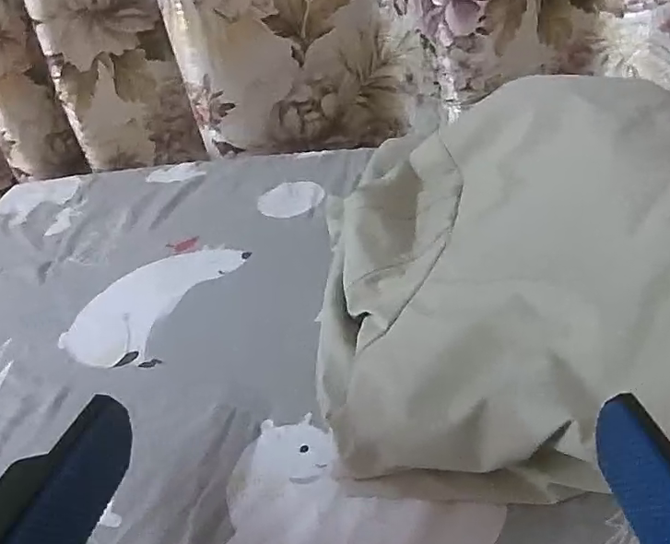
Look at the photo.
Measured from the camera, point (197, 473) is 30.1 cm away.
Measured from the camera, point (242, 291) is 41.4 cm away.
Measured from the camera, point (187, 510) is 28.2 cm away.
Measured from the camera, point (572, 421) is 20.2 cm away.
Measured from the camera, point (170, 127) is 69.4 cm away.
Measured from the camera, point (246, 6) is 50.3 cm away.
